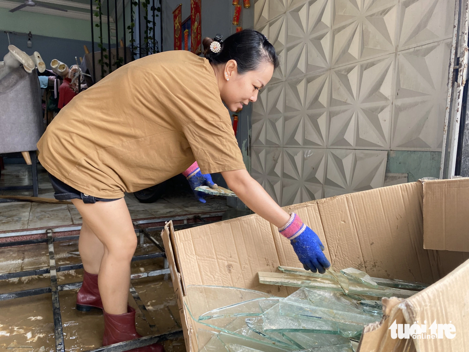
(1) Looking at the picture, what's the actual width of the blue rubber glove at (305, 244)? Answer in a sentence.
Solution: To fit around the blue rubber glove at (305, 244), the fingers should spread 0.3 ft.
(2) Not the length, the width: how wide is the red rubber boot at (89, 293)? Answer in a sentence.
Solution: The red rubber boot at (89, 293) is approximately 0.3 ft in width.
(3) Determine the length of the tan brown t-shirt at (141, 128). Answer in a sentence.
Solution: At its longest, the tan brown t-shirt at (141, 128) measures roughly 2.1 ft.
